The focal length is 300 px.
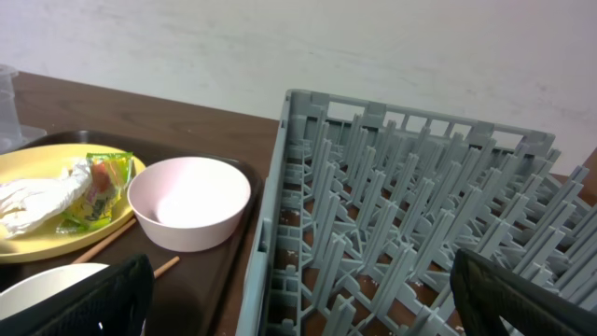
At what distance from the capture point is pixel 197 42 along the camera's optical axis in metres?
0.549

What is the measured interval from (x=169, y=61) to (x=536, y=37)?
65.0cm

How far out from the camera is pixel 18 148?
37.5cm

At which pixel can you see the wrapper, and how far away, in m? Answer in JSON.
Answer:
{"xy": [104, 187], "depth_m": 0.338}

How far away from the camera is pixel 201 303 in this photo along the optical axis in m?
0.255

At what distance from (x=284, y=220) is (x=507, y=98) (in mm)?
487

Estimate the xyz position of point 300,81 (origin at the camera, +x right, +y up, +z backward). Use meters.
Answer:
(0.010, 0.158, -0.566)

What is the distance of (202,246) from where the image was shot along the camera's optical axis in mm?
293

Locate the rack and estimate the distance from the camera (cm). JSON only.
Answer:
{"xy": [409, 215], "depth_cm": 34.5}

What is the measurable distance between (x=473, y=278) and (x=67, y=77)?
767 mm

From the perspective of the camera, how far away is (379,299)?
25.3 cm

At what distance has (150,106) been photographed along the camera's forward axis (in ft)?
1.904

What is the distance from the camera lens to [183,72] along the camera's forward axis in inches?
22.79

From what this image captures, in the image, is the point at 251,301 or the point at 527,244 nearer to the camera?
the point at 251,301

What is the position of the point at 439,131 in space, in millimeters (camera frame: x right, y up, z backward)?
(259, 64, -542)

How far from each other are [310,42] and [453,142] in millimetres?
294

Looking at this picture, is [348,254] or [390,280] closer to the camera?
[390,280]

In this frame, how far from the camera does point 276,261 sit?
0.298m

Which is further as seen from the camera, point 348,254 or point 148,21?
point 148,21

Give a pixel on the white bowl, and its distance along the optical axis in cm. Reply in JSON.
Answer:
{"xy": [189, 203], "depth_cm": 35.1}
